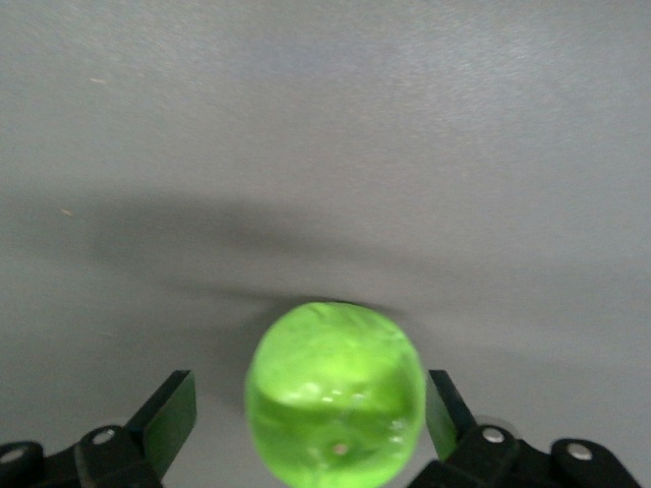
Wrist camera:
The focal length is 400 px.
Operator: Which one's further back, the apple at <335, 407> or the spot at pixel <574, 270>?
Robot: the spot at pixel <574, 270>
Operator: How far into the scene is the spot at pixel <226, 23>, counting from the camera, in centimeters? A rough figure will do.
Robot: approximately 17 centimetres
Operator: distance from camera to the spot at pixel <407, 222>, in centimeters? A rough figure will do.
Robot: approximately 19 centimetres
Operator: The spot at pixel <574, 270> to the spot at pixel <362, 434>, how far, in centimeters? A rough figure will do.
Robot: approximately 14 centimetres
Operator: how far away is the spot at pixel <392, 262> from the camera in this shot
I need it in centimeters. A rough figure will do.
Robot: approximately 20 centimetres
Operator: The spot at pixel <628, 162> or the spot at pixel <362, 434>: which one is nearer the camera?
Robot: the spot at pixel <362, 434>
